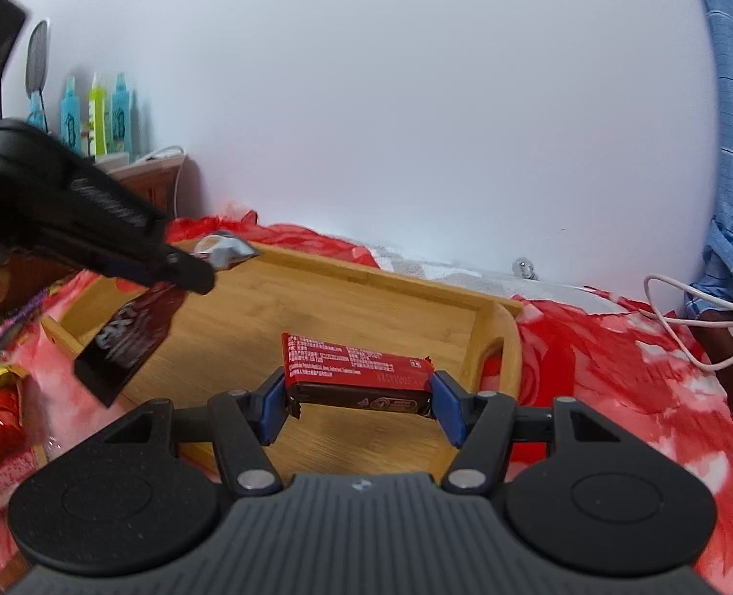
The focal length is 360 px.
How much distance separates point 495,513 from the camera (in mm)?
50

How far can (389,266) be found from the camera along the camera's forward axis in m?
0.442

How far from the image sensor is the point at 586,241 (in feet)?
1.523

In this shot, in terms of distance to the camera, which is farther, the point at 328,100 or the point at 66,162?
the point at 328,100

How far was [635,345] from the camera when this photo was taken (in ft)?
1.041

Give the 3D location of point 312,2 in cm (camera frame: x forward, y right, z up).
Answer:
(43.0, -8.5, 47.1)

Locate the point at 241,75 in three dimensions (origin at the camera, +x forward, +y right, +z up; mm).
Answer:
(525, -222, 392)

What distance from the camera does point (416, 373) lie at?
141 millimetres

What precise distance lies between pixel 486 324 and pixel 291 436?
0.597ft

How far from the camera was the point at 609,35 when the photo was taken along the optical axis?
1.033ft

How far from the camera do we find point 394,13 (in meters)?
0.408

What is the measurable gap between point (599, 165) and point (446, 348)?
1.237 ft

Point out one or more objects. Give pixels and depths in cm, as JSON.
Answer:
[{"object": "red bar", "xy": [358, 373], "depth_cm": 13.1}]

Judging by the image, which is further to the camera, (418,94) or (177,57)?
(177,57)

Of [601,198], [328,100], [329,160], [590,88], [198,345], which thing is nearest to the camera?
[198,345]

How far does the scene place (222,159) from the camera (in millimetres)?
611

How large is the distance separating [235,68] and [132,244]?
578 millimetres

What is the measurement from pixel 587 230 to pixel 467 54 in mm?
308
